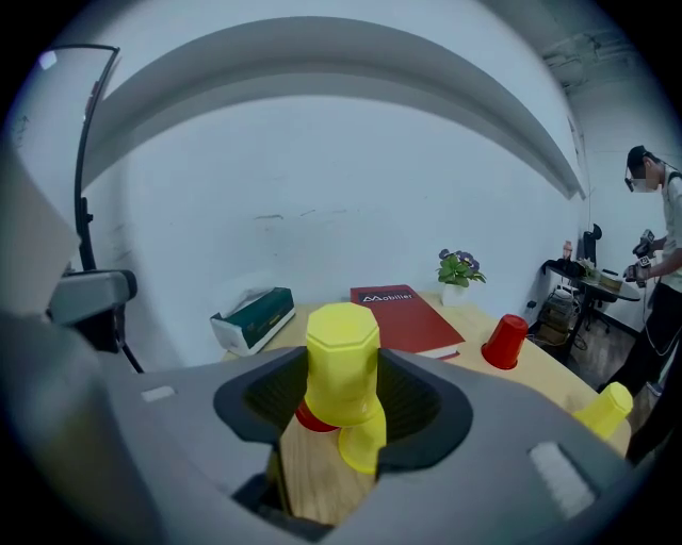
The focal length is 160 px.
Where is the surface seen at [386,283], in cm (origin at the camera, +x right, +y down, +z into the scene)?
(13.3, 4.3, 48.5)

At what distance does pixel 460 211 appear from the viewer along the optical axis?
472mm

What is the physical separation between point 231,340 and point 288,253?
0.250m

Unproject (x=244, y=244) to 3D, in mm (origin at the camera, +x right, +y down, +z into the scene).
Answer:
(-262, -68, 385)

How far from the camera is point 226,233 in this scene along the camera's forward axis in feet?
1.204

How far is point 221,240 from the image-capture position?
36.8cm

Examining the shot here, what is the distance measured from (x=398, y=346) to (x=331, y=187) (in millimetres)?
388

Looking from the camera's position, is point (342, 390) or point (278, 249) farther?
point (278, 249)

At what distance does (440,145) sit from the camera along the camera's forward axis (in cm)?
40.0

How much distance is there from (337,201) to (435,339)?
1.245 feet

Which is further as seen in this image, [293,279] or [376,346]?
[293,279]

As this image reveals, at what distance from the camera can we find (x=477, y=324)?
11.76 inches

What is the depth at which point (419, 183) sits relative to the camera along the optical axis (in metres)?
0.424

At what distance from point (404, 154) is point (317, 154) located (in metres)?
0.252

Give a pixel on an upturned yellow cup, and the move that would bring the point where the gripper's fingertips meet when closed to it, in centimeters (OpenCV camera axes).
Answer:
(341, 357), offset (0.6, 0.2, -1.2)

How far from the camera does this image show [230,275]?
39.6 centimetres

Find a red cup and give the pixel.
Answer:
(311, 418)

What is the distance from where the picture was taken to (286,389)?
0.253 ft
